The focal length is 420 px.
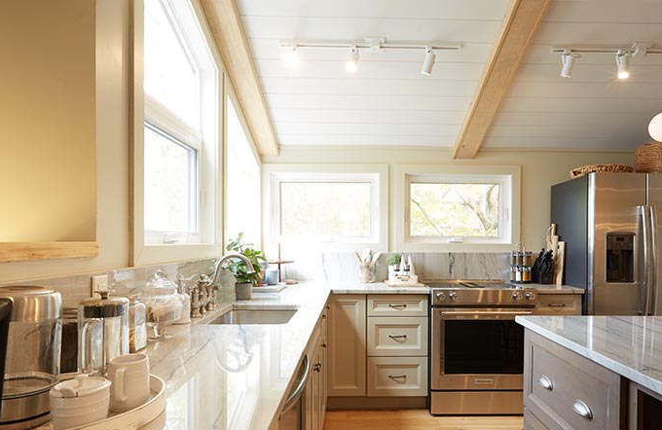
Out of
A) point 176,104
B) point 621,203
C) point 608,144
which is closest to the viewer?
point 176,104

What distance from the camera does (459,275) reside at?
3.60 meters

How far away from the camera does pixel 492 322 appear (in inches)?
115

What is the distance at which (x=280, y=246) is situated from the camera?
12.2 ft

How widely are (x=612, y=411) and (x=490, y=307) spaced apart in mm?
1827

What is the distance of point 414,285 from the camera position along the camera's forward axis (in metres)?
3.25

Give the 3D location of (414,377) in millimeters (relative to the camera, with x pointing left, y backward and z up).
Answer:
(-628, -3018, -1222)

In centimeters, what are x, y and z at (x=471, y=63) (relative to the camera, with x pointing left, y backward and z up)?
(-90, -273, 95)

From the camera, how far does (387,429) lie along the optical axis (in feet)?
8.71

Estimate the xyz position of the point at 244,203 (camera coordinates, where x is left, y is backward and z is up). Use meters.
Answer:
(0.70, -3.57, 0.08)

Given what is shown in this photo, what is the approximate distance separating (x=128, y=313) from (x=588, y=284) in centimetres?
296

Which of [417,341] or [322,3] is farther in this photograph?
[417,341]

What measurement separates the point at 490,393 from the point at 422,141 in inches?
80.9

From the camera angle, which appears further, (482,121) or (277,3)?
(482,121)

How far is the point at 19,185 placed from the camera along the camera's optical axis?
1351 millimetres

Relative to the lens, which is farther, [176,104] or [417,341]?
[417,341]

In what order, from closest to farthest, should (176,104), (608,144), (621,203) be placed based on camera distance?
(176,104) → (621,203) → (608,144)

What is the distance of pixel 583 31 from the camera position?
243 centimetres

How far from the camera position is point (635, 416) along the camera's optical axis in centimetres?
106

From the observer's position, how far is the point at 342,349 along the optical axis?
10.0ft

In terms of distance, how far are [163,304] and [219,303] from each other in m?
0.82

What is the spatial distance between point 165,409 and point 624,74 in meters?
2.96

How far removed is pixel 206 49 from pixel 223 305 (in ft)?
4.68
